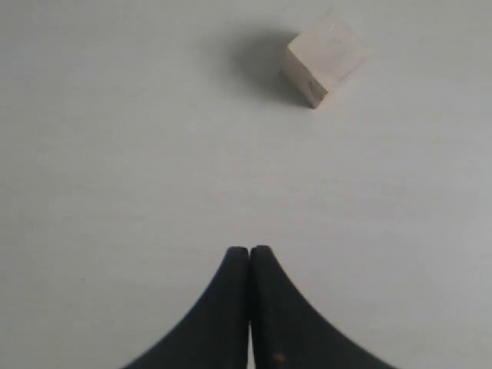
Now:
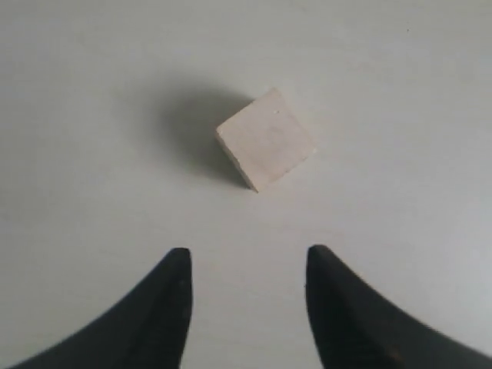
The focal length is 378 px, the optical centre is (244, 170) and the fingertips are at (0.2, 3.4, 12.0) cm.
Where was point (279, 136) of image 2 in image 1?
[339, 46]
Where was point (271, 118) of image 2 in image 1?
[331, 32]
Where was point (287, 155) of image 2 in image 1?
[347, 59]
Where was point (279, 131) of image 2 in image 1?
[339, 41]
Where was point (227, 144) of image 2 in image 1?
[297, 56]
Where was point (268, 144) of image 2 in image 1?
[331, 52]
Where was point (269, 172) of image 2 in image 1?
[334, 74]
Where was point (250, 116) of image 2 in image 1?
[313, 32]
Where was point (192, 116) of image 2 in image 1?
[258, 55]
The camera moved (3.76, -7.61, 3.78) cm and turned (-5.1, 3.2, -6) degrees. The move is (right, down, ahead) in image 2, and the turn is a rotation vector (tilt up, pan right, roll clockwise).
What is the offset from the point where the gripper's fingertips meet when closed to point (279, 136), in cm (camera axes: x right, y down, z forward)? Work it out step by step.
Match in image 1: (339, 46)
Lens distortion: small
With the camera's turn undone = (339, 46) rotated by (5.1, -3.2, 6) degrees = (334, 19)
Shift in y = 19 - 136 = -117 px
Pixels from centre = 19 - 170 = -151 px
Depth = (focal length × move down - pixels from centre × move ahead) / shift = (378 × (-7.61) - (-151) × 3.78) / (-117) = (-2876.58 - (-570.78)) / (-117) = -2305.8 / (-117) = 19.7 cm
Right of the camera = (x - centre x) × depth / focal length = (279 - 244) × 19.7 / 378 = 1.8 cm
Down from the camera = (y - centre y) × depth / focal length = (136 - 170) × 19.7 / 378 = -1.8 cm
Offset = (right, down, depth) - fingertips = (1.8, -1.8, 19.7) - (0.2, 3.4, 12.0) = (1.6, -5.2, 7.7) cm
Between the fingers? no
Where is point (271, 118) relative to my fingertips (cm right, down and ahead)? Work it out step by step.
Match in image 1: (331, 32)
Lens distortion: small
With the camera's turn undone = (331, 32) rotated by (5.1, -3.2, 6) degrees = (328, 4)
Shift in y = 4 - 118 = -114 px
Pixels from centre = 4 - 170 = -166 px
Depth = (focal length × move down - pixels from centre × move ahead) / shift = (378 × (-7.61) - (-166) × 3.78) / (-114) = (-2876.58 - (-627.48)) / (-114) = -2249.1 / (-114) = 19.7 cm
Right of the camera = (x - centre x) × depth / focal length = (271 - 244) × 19.7 / 378 = 1.4 cm
Down from the camera = (y - centre y) × depth / focal length = (118 - 170) × 19.7 / 378 = -2.7 cm
Offset = (right, down, depth) - fingertips = (1.4, -2.7, 19.7) - (0.2, 3.4, 12.0) = (1.2, -6.1, 7.7) cm
Between the fingers? no
